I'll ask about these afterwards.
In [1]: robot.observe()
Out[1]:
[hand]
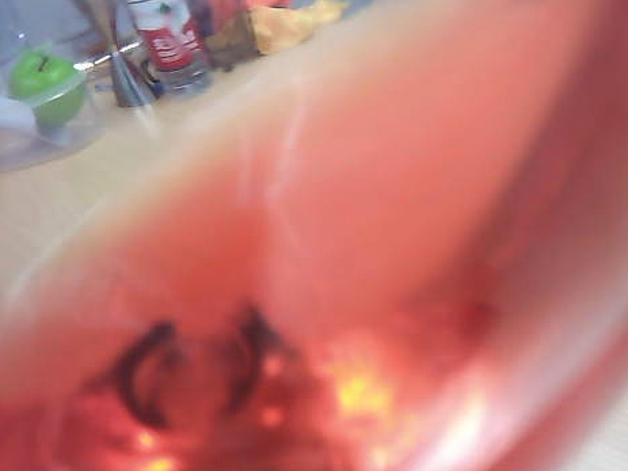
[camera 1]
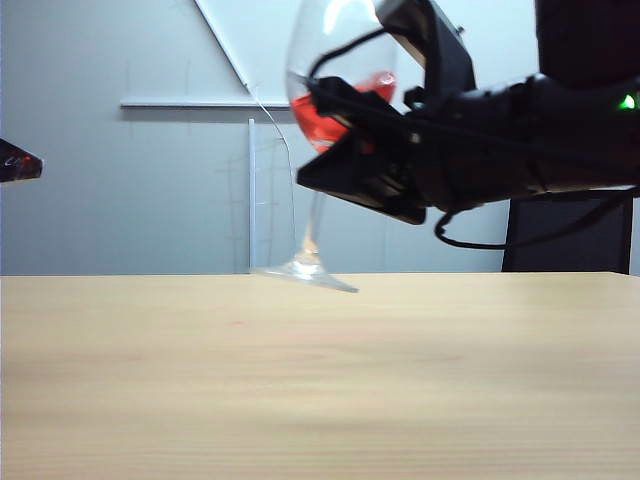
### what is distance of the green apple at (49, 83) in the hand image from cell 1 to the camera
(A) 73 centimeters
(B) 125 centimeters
(A)

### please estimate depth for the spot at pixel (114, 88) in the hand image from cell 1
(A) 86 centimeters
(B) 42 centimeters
(A)

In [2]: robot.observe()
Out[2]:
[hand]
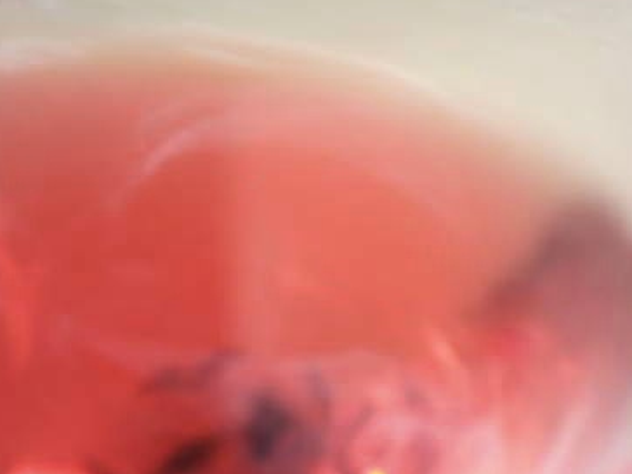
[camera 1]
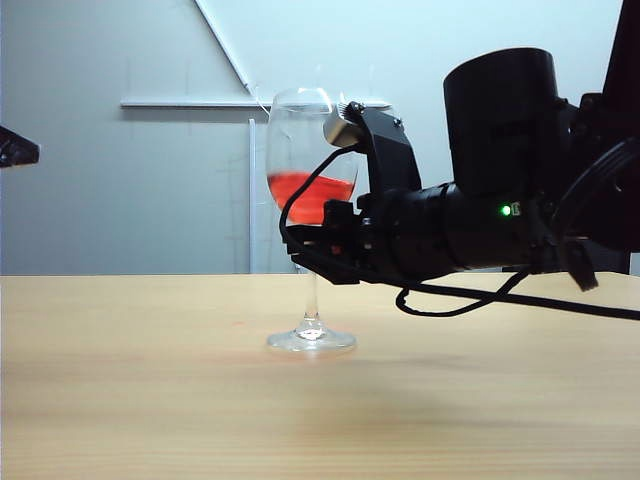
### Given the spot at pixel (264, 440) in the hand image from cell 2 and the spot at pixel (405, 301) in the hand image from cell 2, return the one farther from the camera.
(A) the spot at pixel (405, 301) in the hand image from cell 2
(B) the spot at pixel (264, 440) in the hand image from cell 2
(A)

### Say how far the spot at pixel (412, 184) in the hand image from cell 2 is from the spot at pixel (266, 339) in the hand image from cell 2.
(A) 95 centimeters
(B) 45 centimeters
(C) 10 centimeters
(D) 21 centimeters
(C)

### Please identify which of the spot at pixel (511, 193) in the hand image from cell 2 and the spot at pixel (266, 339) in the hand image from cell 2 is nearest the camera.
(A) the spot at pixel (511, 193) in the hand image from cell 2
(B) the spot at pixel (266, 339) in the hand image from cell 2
(B)

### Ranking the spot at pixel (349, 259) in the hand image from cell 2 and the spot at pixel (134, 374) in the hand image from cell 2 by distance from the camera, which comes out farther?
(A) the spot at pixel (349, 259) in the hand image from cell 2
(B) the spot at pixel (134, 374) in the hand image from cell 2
(A)

